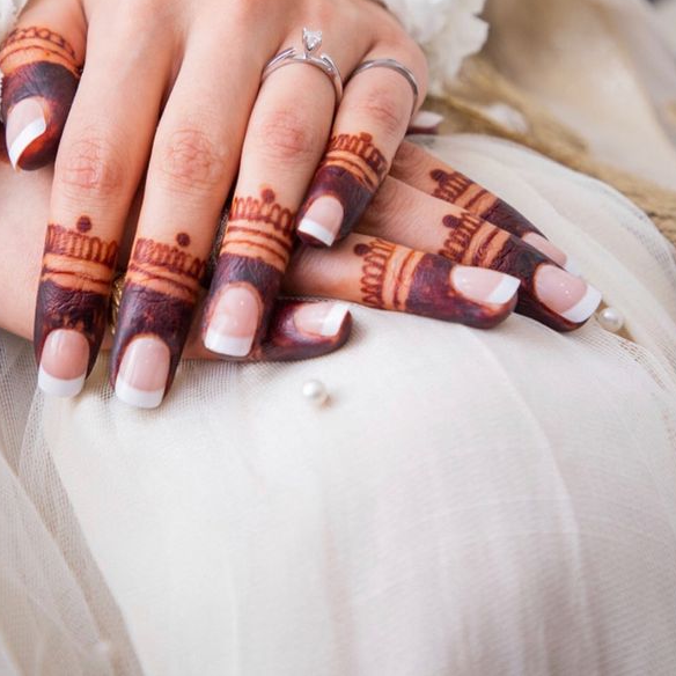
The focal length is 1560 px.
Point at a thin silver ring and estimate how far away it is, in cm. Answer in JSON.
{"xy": [308, 58], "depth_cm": 39.6}
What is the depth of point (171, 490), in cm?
34.7
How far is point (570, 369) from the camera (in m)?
0.360
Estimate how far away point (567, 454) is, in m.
0.344
